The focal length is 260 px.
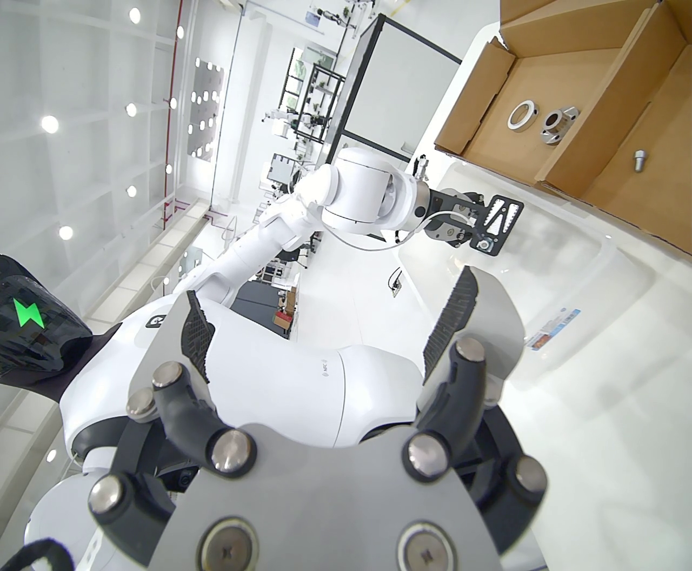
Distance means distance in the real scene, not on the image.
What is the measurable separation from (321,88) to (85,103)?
4127mm

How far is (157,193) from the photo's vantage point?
643.1cm

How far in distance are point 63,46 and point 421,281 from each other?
19.638 feet

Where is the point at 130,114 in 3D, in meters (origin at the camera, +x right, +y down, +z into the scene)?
(-3.893, -3.156, 4.916)

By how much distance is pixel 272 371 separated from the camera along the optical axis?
45.3 cm

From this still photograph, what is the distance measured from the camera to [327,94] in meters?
5.28

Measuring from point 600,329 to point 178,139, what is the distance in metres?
7.94

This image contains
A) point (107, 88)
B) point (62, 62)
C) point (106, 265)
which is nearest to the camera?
point (62, 62)

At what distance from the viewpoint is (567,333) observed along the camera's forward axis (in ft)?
0.93

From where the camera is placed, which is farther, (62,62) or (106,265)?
(106,265)

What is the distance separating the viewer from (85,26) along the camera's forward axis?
139.49 inches

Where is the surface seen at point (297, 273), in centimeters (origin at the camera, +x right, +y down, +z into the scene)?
(-76.5, -3.4, 583.0)

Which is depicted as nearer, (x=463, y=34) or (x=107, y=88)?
(x=463, y=34)

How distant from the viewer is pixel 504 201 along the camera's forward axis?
0.28m

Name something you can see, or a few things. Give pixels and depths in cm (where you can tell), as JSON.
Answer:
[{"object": "flat ring", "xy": [519, 117]}, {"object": "small bolt", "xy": [639, 160]}, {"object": "two-compartment cardboard box", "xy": [464, 125], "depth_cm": 52.6}, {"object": "flanged collar", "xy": [557, 125], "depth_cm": 33.6}]

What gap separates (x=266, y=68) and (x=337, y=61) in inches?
63.02

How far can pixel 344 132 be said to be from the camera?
99.2 centimetres

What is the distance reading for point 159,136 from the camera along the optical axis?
233.13 inches
